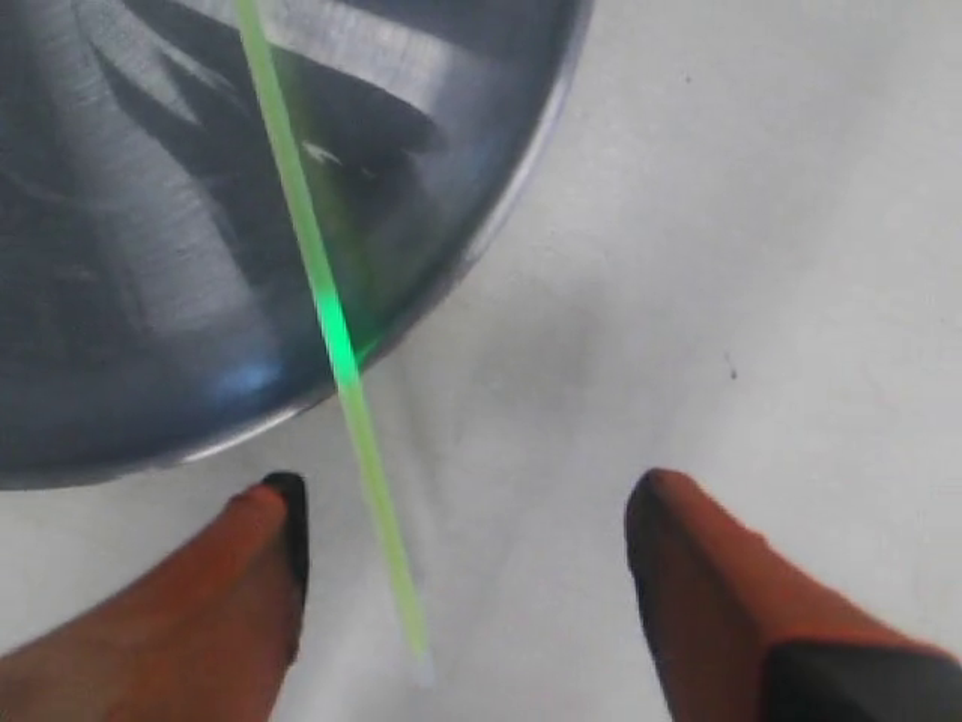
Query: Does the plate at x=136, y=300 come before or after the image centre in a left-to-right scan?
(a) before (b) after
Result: a
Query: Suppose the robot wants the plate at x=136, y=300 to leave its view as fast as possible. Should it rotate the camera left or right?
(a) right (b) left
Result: a
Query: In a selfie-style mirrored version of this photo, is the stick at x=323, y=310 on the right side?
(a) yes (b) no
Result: a
